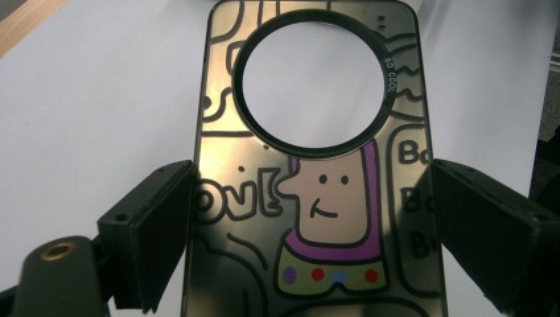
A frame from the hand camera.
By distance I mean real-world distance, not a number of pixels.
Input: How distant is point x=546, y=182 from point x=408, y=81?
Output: 31.4 cm
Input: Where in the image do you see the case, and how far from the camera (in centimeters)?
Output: x=330, y=218, 8.4 cm
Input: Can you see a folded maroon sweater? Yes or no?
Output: no
